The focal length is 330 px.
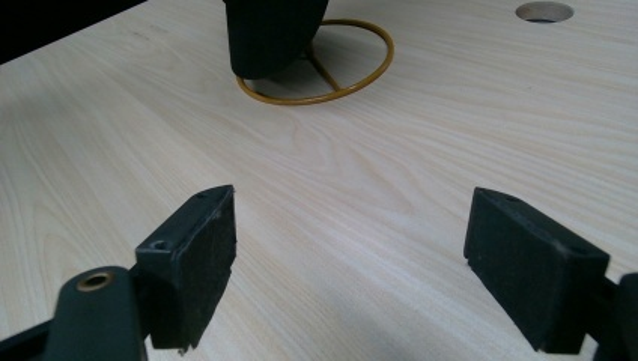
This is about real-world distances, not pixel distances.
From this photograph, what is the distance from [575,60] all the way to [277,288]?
29.3cm

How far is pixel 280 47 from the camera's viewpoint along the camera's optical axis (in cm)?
25.1

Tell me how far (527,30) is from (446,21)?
7.6 centimetres

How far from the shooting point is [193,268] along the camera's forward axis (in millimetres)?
69

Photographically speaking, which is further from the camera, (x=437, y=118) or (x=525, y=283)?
(x=437, y=118)

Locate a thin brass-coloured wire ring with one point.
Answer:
(354, 83)

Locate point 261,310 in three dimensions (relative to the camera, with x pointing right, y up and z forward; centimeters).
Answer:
(-3.0, -6.9, 17.3)

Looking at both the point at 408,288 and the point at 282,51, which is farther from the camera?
the point at 282,51

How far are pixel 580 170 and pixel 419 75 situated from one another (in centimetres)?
14.2

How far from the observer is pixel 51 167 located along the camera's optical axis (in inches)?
11.25

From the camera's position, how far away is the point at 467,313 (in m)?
0.155

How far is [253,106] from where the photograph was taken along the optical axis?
0.295m

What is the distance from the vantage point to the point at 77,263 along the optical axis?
21.2cm

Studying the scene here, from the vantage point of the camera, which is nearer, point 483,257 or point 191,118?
point 483,257

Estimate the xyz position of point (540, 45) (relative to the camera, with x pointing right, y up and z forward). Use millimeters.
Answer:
(196, 118, 286)

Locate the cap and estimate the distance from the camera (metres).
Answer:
(271, 35), 0.244 metres

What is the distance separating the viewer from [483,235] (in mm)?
88

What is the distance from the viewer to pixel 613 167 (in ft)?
0.638

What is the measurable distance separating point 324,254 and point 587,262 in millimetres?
138
